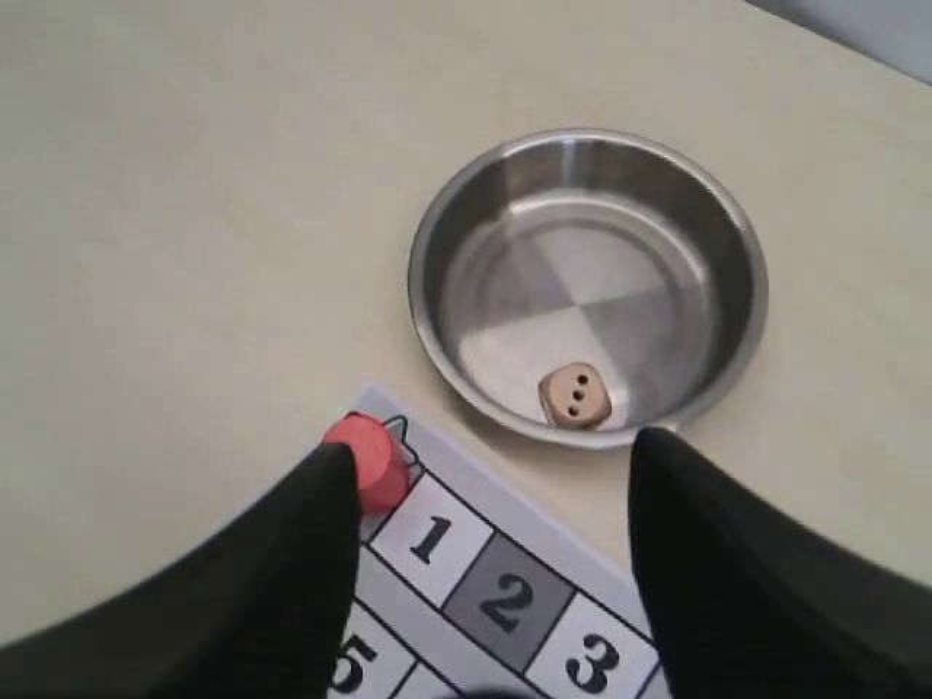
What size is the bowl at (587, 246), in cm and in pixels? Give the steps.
True size ~ 17.6 cm
Edges: (408, 289), (766, 289)
Size in pixels = 766 - 408 = 358 px
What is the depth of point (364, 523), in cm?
35.8
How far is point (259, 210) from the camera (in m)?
0.444
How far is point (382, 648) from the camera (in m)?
0.334
